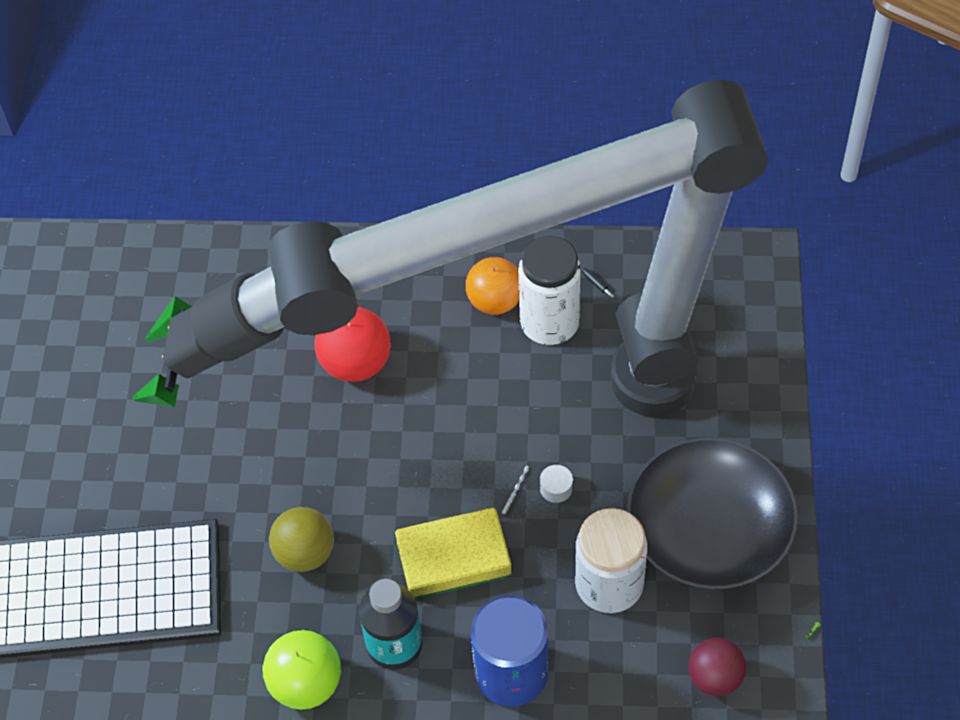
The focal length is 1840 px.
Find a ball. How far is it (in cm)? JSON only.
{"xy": [301, 539], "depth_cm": 187.0}
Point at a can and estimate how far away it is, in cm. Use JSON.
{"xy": [510, 650], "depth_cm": 174.8}
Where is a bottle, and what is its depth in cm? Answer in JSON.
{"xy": [391, 625], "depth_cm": 178.2}
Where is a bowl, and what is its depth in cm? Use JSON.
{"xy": [713, 512], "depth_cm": 193.6}
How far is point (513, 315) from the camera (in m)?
2.080
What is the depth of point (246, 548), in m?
1.937
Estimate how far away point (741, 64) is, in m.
3.425
